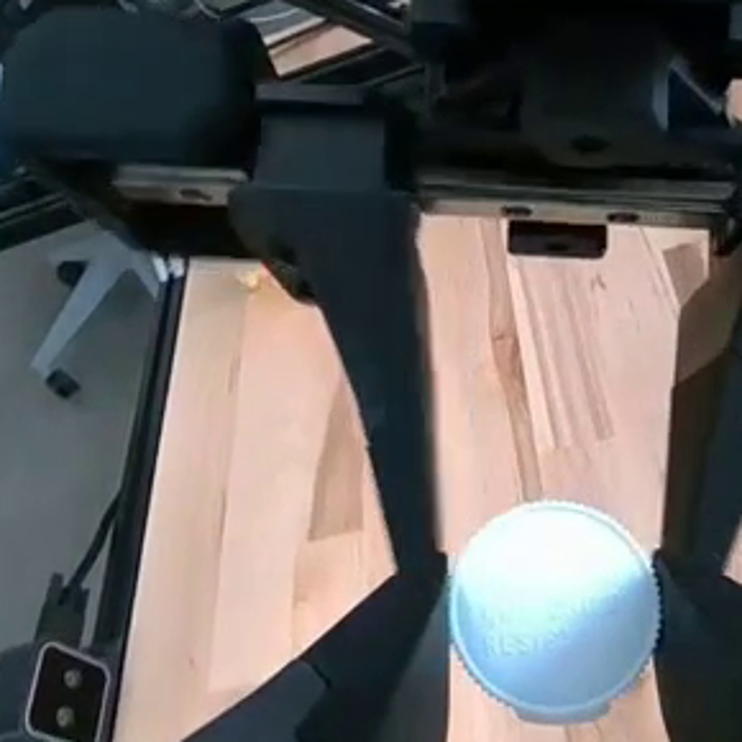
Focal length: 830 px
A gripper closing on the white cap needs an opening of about 26 millimetres.
